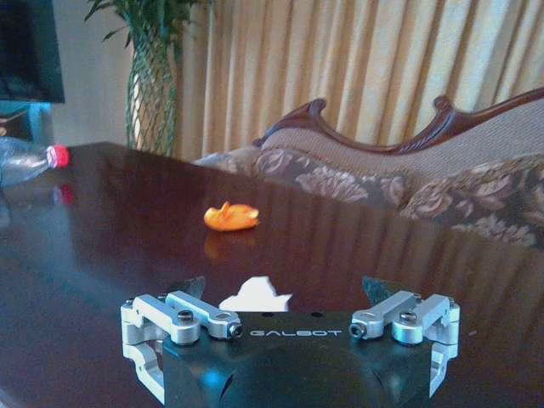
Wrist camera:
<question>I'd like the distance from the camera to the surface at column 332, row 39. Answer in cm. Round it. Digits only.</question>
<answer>203</answer>
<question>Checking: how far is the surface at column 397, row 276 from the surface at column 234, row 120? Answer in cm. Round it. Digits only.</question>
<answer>230</answer>
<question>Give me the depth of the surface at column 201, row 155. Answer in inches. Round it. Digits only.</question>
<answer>106</answer>
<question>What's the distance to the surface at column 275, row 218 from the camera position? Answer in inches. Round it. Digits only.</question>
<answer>17</answer>
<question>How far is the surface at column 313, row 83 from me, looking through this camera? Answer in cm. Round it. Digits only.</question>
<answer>219</answer>
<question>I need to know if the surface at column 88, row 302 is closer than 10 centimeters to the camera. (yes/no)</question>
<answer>no</answer>
